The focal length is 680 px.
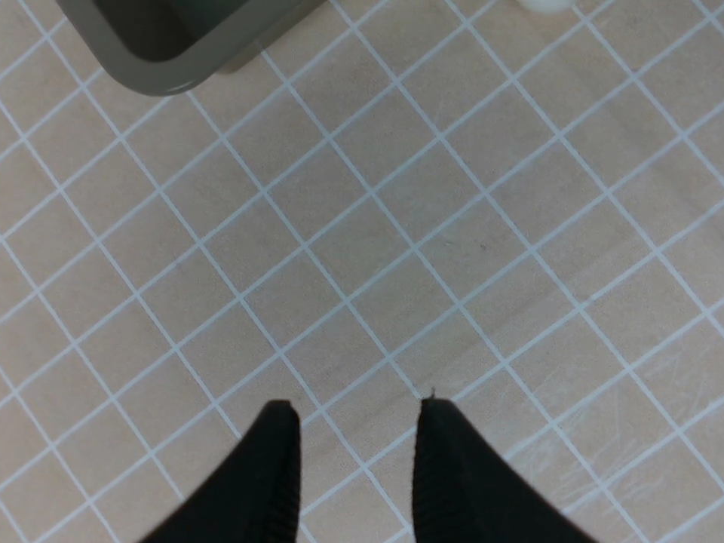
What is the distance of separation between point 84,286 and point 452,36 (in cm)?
25.5

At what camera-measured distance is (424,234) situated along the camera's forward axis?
0.375 metres

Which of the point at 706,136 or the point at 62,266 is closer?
the point at 706,136

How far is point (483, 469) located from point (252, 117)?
0.329 m

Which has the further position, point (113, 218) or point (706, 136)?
point (113, 218)

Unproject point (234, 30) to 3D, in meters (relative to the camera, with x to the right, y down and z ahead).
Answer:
(-0.056, -0.105, 0.298)

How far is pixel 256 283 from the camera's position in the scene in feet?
1.266

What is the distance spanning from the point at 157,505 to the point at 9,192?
206mm

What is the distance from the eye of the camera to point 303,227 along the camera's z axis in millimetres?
383

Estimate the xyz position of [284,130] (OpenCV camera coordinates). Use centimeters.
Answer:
(-4.4, -8.0, 38.6)

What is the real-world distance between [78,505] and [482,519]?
380 mm

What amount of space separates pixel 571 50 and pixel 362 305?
176 mm

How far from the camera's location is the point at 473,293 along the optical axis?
1.216ft

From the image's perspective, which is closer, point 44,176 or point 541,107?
point 541,107

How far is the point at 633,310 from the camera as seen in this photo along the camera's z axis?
1.181ft

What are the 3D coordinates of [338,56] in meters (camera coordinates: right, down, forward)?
(-0.013, -0.121, 0.383)

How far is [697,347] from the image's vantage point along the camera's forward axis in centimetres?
35.6

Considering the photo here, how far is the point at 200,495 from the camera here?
0.084 m

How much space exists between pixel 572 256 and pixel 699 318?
0.231 feet

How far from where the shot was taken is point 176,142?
394 mm

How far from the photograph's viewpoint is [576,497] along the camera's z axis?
0.361 m
